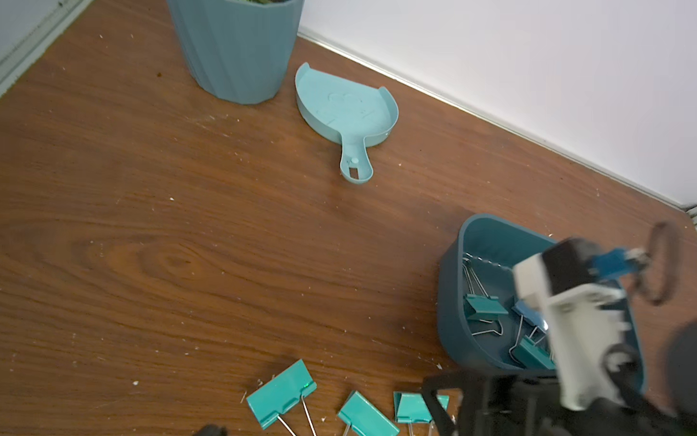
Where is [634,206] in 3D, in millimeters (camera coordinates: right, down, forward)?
(570, -21, 596)

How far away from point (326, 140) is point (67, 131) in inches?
10.07

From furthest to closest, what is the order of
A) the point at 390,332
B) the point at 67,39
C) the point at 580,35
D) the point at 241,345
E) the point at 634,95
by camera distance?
1. the point at 634,95
2. the point at 580,35
3. the point at 67,39
4. the point at 390,332
5. the point at 241,345

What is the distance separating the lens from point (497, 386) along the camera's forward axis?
17.0 cm

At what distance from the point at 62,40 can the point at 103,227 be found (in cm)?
22.4

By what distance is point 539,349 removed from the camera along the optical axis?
1.145 ft

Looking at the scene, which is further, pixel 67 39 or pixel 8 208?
pixel 67 39

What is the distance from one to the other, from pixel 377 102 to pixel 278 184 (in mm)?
204

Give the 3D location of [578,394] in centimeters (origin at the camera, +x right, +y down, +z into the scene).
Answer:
(12.3, 8.8, 15.4)

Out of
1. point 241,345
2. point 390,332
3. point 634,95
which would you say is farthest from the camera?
point 634,95

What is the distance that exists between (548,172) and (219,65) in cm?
53.4

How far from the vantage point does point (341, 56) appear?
0.522 m

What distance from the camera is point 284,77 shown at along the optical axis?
1.519ft

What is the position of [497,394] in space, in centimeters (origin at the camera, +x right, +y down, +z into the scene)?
(8.5, 9.4, 16.9)

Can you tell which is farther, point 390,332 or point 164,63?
point 164,63

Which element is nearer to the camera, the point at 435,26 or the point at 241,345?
the point at 241,345

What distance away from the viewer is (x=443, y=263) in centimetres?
35.5

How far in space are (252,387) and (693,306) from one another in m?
0.730

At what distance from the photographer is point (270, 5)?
31.5cm

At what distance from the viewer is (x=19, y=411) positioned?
23.2 centimetres

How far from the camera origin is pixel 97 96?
0.369m

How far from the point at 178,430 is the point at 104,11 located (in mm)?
444

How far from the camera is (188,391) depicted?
0.260 m
